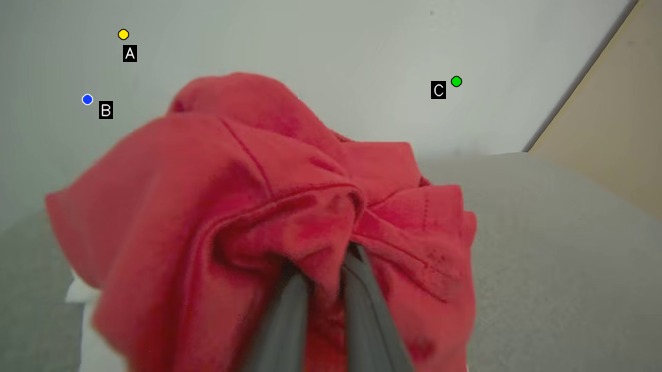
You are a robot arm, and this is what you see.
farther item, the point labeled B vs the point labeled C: point labeled C
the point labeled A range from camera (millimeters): 231
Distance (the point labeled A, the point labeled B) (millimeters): 78
